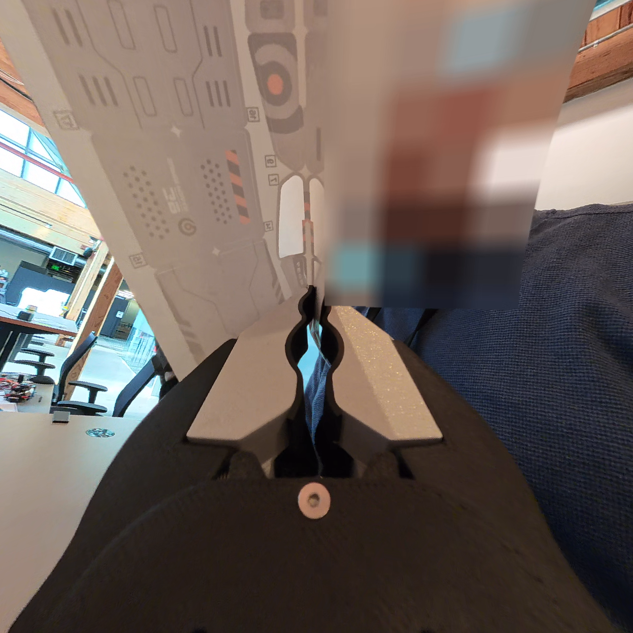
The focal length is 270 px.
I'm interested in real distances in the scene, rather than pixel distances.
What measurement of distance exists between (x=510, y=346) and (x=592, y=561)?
121 millimetres

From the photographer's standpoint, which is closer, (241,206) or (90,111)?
(90,111)

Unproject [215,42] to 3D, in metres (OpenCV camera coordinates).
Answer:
(-0.027, -0.074, 0.071)

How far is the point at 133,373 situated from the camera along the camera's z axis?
4.810 m

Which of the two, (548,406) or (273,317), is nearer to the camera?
(273,317)

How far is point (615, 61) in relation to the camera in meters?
1.392

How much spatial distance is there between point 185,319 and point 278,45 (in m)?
0.091

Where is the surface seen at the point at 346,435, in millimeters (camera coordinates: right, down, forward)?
(8, 32, 70)

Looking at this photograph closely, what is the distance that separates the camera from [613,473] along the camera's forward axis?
13.5cm

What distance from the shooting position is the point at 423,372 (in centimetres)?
8.2

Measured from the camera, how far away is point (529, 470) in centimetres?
15.8

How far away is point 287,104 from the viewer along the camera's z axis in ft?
0.286

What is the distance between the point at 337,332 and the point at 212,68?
0.087m

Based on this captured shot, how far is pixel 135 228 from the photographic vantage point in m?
0.079

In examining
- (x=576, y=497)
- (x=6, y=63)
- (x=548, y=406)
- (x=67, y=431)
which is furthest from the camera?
(x=6, y=63)

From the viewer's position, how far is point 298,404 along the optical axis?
2.83 inches

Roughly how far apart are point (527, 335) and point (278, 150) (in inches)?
8.29

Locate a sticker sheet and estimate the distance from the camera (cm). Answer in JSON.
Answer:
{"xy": [192, 154], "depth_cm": 8.1}
